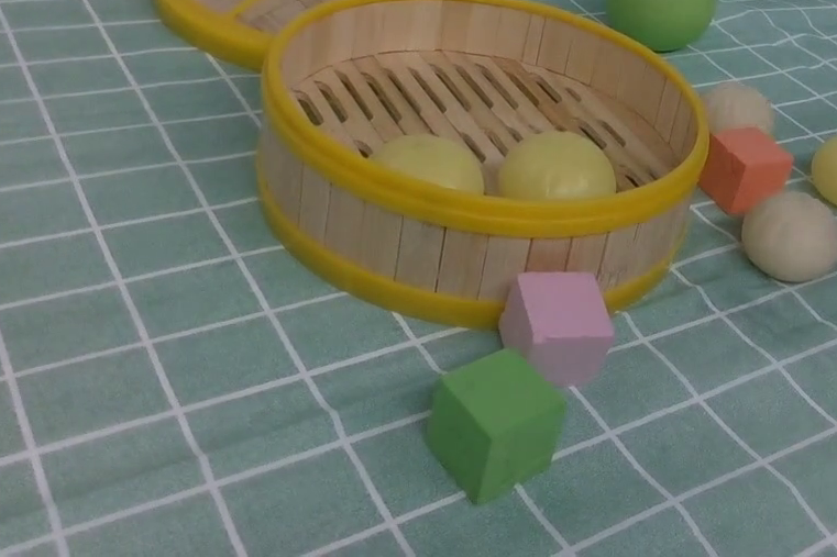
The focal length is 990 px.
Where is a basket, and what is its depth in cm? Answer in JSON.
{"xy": [474, 211], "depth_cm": 39.1}
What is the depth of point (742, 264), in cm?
50.9
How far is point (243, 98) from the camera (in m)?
0.53
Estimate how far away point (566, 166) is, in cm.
43.9
